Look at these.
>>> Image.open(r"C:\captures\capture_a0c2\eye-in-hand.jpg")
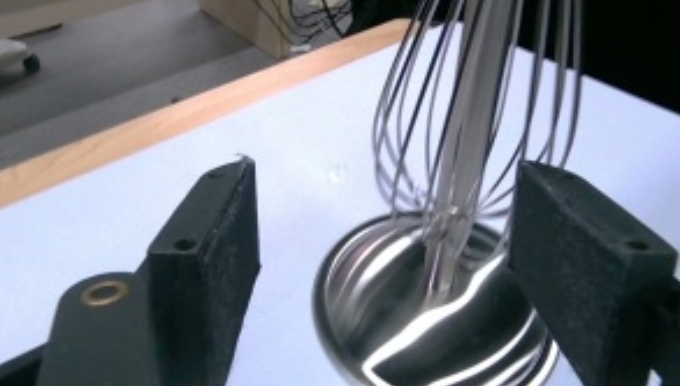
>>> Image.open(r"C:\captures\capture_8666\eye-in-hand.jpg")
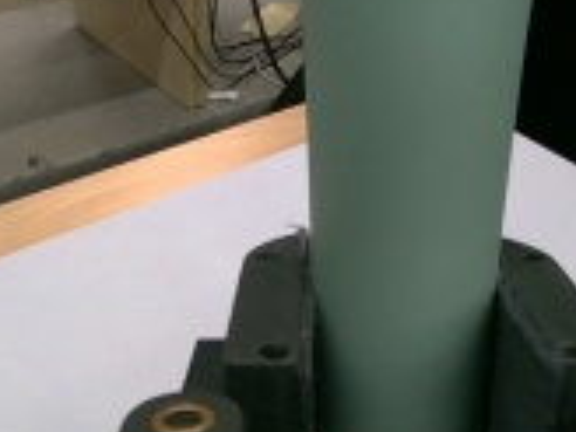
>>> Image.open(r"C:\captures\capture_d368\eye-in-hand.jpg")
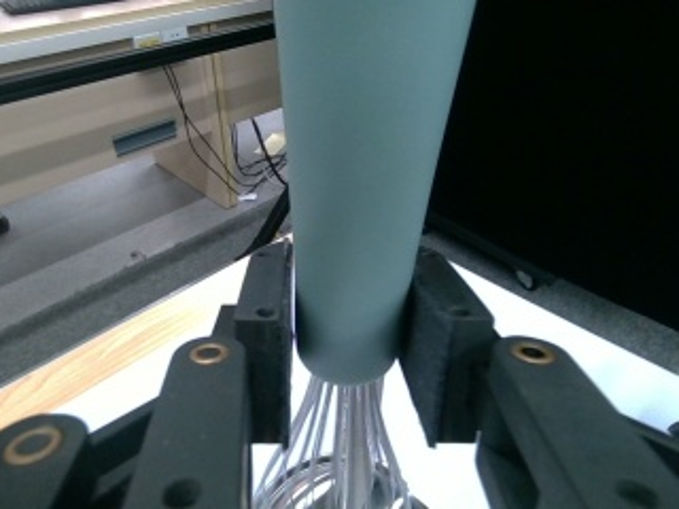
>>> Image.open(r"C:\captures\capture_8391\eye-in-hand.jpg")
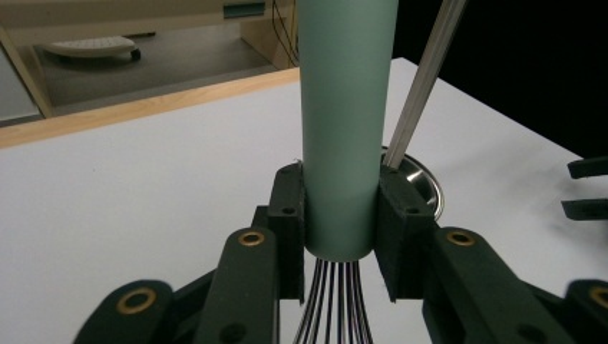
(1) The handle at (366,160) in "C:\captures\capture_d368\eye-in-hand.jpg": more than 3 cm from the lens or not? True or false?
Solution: true
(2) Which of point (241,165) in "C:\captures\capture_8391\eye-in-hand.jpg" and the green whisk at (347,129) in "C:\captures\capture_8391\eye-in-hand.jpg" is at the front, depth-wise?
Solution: the green whisk at (347,129) in "C:\captures\capture_8391\eye-in-hand.jpg"
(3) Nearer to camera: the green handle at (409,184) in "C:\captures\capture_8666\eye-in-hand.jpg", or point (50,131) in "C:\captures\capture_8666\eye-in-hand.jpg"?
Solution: the green handle at (409,184) in "C:\captures\capture_8666\eye-in-hand.jpg"
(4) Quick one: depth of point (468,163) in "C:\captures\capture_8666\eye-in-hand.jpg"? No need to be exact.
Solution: 8 cm
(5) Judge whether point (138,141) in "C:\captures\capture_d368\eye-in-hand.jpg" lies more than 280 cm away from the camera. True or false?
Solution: false
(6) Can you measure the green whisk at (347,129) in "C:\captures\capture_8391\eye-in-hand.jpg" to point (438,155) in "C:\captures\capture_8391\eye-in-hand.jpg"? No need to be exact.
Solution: 40 cm
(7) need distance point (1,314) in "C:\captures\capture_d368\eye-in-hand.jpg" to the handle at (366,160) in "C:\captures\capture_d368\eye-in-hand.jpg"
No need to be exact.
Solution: 160 cm
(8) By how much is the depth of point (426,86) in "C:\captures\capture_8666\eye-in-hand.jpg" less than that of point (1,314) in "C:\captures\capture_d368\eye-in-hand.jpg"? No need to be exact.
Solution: 121 cm
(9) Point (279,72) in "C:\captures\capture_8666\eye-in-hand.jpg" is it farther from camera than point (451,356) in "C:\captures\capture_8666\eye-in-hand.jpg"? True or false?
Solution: true
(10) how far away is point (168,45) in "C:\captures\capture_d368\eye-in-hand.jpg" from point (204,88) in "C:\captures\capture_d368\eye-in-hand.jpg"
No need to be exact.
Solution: 44 cm
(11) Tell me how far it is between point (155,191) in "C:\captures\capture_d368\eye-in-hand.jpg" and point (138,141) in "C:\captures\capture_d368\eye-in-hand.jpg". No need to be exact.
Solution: 50 cm
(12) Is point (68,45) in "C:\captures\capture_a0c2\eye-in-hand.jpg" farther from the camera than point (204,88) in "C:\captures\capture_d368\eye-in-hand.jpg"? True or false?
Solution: true
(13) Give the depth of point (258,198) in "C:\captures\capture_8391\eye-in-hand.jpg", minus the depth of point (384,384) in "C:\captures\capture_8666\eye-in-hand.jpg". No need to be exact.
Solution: 26 cm
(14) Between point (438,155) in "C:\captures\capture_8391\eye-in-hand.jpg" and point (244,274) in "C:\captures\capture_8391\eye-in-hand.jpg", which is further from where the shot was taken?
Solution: point (438,155) in "C:\captures\capture_8391\eye-in-hand.jpg"
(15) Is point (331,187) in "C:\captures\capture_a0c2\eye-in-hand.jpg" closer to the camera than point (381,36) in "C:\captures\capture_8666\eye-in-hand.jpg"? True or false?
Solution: false
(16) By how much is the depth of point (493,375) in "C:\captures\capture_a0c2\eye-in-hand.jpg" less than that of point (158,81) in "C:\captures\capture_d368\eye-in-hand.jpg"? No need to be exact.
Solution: 107 cm
